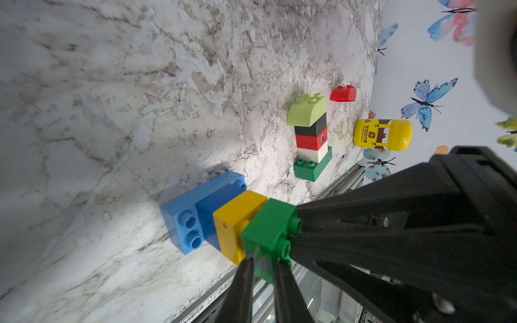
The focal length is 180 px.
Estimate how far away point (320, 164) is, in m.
0.256
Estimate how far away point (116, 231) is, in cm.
10.6
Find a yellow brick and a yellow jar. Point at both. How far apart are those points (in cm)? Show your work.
Yellow brick: at (234, 216), depth ≈ 10.0 cm
Yellow jar: at (386, 132), depth ≈ 44.0 cm
Offset across the image ≈ 33.5 cm
Depth offset = 44.0 - 10.0 = 34.0 cm
Total distance = √(offset across the image² + depth offset²) = √(33.5² + 34.0²) = 47.7 cm
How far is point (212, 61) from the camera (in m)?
0.135
